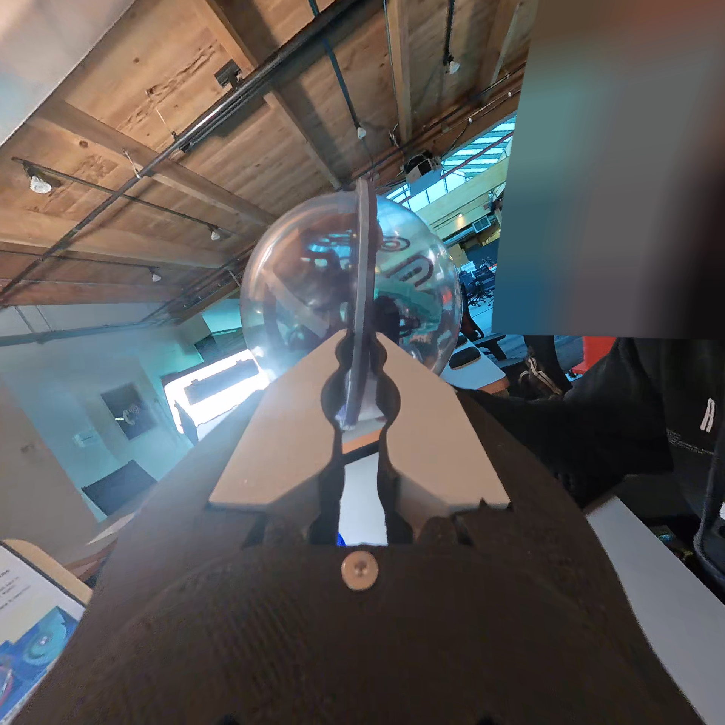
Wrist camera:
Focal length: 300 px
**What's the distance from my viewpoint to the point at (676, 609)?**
about 29 centimetres

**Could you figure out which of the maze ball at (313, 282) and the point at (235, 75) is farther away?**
the point at (235, 75)

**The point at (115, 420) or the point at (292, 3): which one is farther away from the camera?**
the point at (115, 420)

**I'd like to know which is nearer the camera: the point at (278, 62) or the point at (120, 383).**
the point at (278, 62)

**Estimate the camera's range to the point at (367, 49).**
about 298 centimetres

